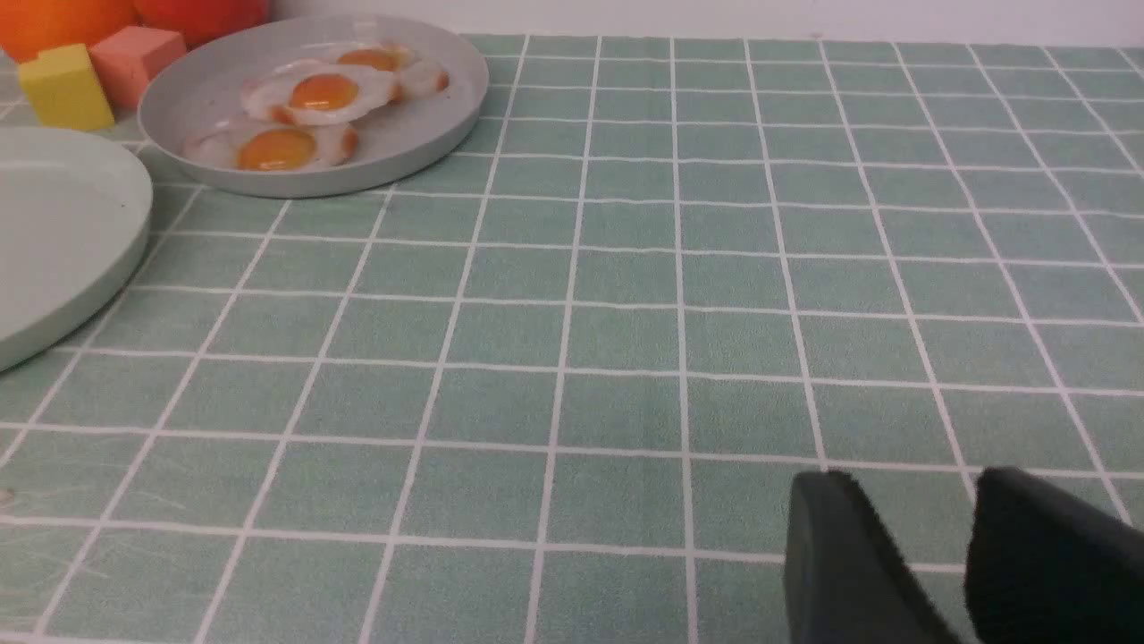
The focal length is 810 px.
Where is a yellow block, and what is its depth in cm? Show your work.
Location: (57, 77)
Opposite edges: (32, 107), (97, 80)
Span in pixels = sqrt((97 - 32)^2 + (107 - 80)^2) = 70 px
True span ≈ 3.6 cm
Depth = focal length * true span / span in pixels = 810 * 3.6 / 70 = 41.7 cm
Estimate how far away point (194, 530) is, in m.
0.267
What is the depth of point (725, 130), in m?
0.458
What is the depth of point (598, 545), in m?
0.263
